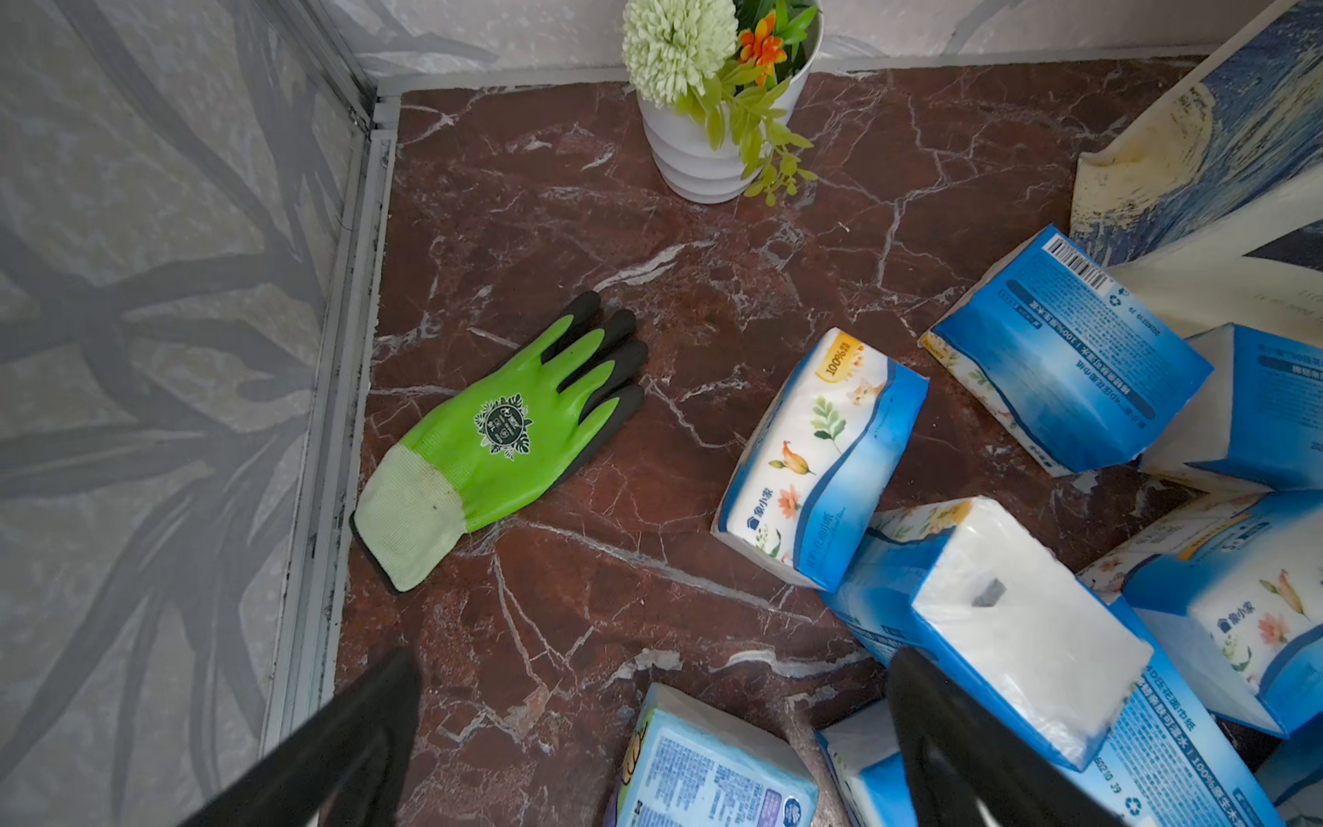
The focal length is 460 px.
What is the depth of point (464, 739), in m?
0.305
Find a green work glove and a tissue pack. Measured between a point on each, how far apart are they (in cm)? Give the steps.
Green work glove: at (503, 440), depth ≈ 33.6 cm
Tissue pack: at (1049, 342), depth ≈ 29.4 cm
Difference across the image ≈ 36.5 cm
Depth difference = 33.6 - 29.4 = 4.2 cm
Total distance = √(difference across the image² + depth difference²) = √(36.5² + 4.2²) = 36.7 cm
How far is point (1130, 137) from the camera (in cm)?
36.8
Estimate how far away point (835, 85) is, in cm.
43.3
